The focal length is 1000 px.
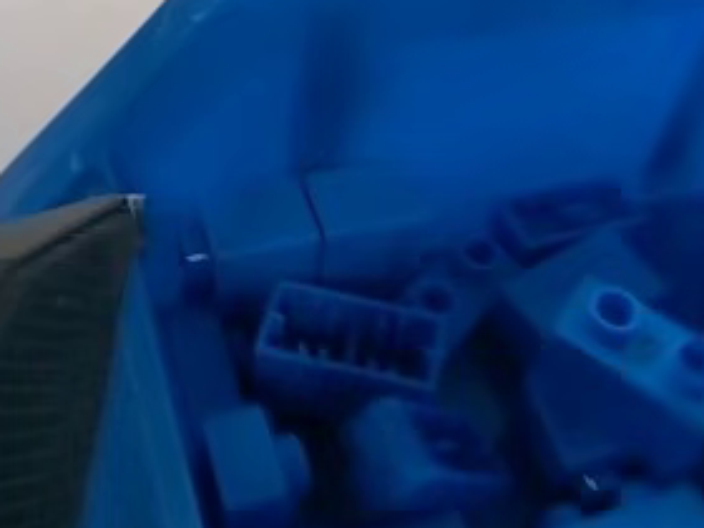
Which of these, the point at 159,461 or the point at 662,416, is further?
the point at 662,416

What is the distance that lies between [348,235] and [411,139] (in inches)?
0.93

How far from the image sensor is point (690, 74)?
0.210 m

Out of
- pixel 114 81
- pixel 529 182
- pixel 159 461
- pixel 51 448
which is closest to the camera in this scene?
pixel 51 448

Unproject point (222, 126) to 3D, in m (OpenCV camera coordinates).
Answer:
(-0.023, -0.025, 0.179)

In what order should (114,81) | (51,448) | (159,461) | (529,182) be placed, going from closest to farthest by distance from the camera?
1. (51,448)
2. (159,461)
3. (114,81)
4. (529,182)

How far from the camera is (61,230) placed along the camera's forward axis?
0.089 meters

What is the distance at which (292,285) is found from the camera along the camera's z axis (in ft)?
0.618

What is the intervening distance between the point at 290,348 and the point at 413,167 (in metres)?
0.046

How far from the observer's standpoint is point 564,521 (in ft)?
0.585

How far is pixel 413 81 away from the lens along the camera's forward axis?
0.187 m

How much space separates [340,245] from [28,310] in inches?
4.66

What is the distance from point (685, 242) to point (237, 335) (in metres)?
0.109

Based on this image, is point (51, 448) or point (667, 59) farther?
point (667, 59)

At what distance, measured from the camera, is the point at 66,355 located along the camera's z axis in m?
0.085

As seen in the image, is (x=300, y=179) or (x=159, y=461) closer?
(x=159, y=461)

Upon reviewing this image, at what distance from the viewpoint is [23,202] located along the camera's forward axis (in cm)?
17.0

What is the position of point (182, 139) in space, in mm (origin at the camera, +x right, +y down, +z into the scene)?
(-30, -22, 178)

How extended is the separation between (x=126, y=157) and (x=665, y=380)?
105 mm

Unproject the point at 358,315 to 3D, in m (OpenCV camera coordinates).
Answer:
(0.002, 0.009, 0.188)

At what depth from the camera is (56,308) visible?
83 millimetres

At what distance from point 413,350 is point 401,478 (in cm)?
2.6

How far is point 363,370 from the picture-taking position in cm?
18.4
